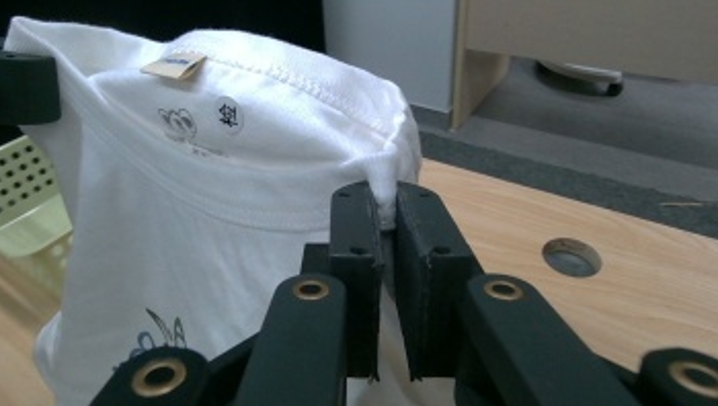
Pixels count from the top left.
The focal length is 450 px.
Operator: From the camera's point of view, is the collar at (306, 76) or the spot at pixel (93, 165) farther away? Format: JSON
Robot: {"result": "spot at pixel (93, 165)"}
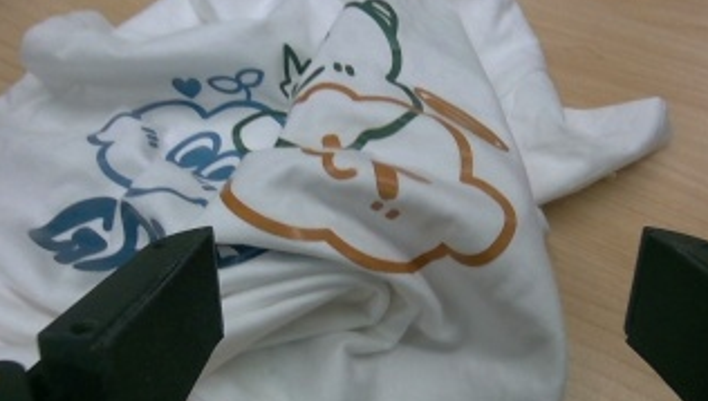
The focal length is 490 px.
Operator: From the camera's point of view, is the spot at pixel (225, 16) or the spot at pixel (411, 151) farther away? Format: JSON
Robot: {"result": "spot at pixel (225, 16)"}
